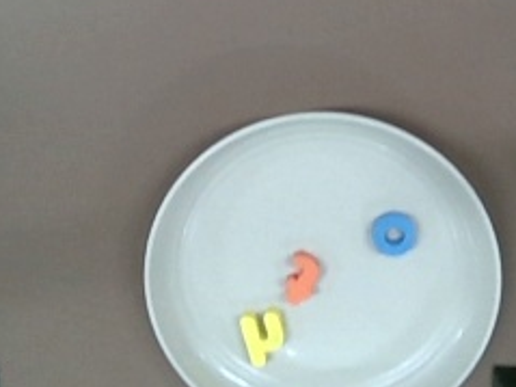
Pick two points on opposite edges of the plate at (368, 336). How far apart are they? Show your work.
Physical size: about 19.6 cm
Edge pixels: (145, 277), (499, 277)
Apparent size = 499 - 145 = 354 px
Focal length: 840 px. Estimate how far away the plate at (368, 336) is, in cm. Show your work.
Depth = focal length * physical size / apparent size = 840 * 19.6 / 354 = 46.5 cm
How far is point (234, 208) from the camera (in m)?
0.477
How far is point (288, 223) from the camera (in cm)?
47.7
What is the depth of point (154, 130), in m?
0.473
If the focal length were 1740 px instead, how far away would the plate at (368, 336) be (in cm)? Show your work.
Depth = focal length * physical size / apparent size = 1740 * 19.6 / 354 = 96.3 cm
